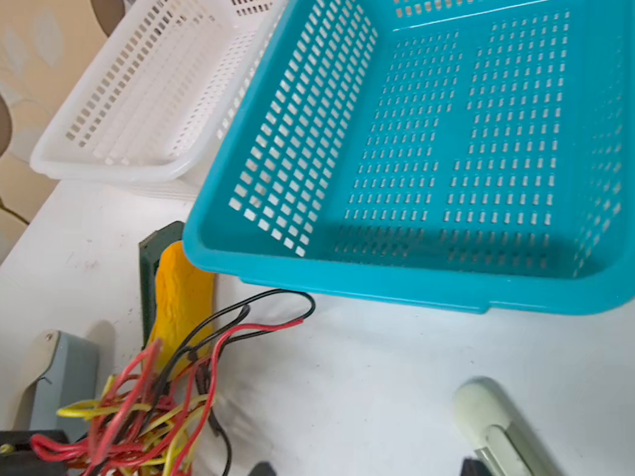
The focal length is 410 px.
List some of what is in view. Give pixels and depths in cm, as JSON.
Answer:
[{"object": "grey utility knife", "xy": [504, 440], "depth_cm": 20.7}]

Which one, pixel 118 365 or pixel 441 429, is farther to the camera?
pixel 118 365

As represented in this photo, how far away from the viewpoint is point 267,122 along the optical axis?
12.75 inches

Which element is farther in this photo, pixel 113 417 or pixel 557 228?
pixel 557 228

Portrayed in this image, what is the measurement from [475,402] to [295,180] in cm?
20.7

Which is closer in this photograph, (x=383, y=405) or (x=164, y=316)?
(x=383, y=405)

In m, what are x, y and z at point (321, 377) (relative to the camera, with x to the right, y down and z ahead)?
(0.005, 0.096, 0.298)

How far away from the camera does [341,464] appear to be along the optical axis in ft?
0.86

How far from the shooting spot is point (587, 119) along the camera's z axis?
10.28 inches

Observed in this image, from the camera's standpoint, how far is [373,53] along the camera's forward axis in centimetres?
42.3

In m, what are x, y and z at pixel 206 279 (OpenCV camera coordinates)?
(-0.098, 0.036, 0.384)

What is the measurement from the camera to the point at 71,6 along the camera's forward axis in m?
0.72

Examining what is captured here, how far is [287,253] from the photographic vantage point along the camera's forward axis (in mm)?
329

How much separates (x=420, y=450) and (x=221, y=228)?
187 millimetres

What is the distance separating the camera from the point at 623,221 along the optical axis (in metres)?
0.15

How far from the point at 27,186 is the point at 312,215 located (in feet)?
1.88

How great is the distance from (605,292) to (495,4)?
0.34m

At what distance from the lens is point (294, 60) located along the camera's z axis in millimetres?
347
